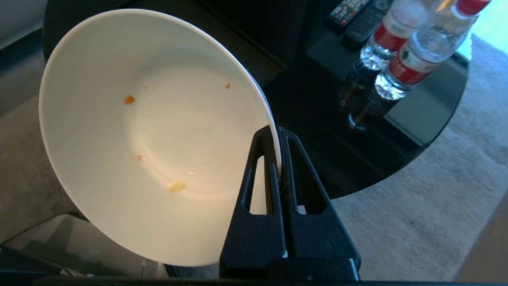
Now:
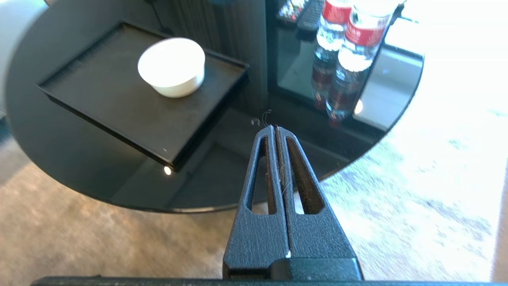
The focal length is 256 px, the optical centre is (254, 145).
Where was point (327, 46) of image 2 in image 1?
[368, 64]
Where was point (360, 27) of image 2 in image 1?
[407, 65]
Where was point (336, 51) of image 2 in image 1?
[377, 71]
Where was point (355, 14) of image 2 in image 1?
[406, 51]
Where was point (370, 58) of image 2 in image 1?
[405, 92]
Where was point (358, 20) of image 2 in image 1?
[407, 58]
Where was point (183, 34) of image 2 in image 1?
[227, 8]
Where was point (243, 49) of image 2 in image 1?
[283, 43]
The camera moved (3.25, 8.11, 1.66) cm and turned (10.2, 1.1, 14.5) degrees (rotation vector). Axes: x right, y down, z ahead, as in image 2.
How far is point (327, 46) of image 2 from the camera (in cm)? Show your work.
In image 1: (368, 64)
Lens distortion: small
Corrected for the turn = (368, 64) rotated by (-10.2, -1.1, -14.5) degrees = (340, 88)
Shift in y = 88 - 46 = 42 px
Pixels from centre = 88 - 145 = -57 px
Depth = (focal length * move down - pixels from centre * move ahead) / shift = (256 * 8.11 - (-57) * 1.66) / 42 = (2076.16 - (-94.62)) / 42 = 2170.78 / 42 = 51.7 cm
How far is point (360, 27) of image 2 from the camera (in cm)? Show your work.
In image 1: (407, 65)
Lens distortion: small
Corrected for the turn = (407, 65) rotated by (-10.2, -1.1, -14.5) degrees = (375, 80)
Shift in y = 80 - 27 = 53 px
Pixels from centre = 80 - 145 = -65 px
Depth = (focal length * move down - pixels from centre * move ahead) / shift = (256 * 8.11 - (-65) * 1.66) / 53 = (2076.16 - (-107.9)) / 53 = 2184.06 / 53 = 41.2 cm
